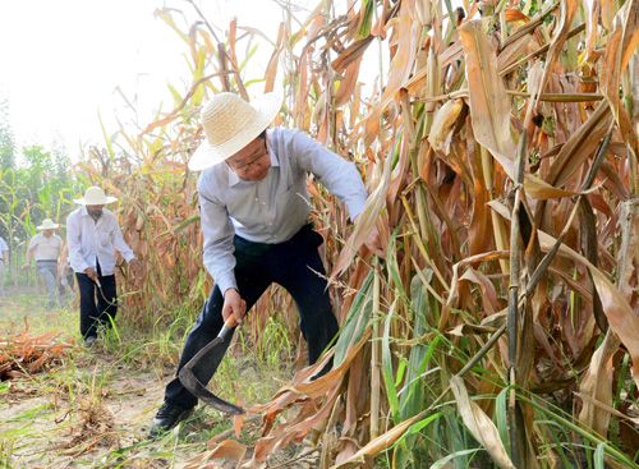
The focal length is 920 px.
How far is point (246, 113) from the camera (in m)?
3.285
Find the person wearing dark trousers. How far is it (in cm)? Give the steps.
Location: (258, 229)
Endpoints: (174, 426), (281, 101)
Span in pixels = √((281 - 174)² + (426 - 101)²) = 342 px
Actual span ≈ 130.6 cm
Depth = focal length · actual span / span in pixels = 920 · 130.6 / 342 = 351.3 cm
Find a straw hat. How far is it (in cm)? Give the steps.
Location: (231, 125)
Endpoints: (189, 161), (277, 93)
Span in pixels = √((277 - 189)² + (161 - 93)²) = 111 px
Actual span ≈ 39.5 cm
Depth = focal length · actual span / span in pixels = 920 · 39.5 / 111 = 327.4 cm
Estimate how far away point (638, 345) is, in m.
2.058
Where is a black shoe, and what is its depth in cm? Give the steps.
Location: (168, 418)
Endpoints: (150, 431), (192, 408)
Span in pixels = √((192 - 150)² + (431 - 408)²) = 48 px
Actual span ≈ 19.0 cm
Depth = focal length · actual span / span in pixels = 920 · 19.0 / 48 = 364.2 cm
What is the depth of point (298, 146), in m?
3.387
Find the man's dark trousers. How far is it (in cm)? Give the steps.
Location: (251, 286)
Endpoints: (165, 392), (321, 243)
Span in pixels = √((321 - 165)² + (392 - 243)²) = 216 px
Actual span ≈ 84.5 cm
Depth = focal length · actual span / span in pixels = 920 · 84.5 / 216 = 359.9 cm
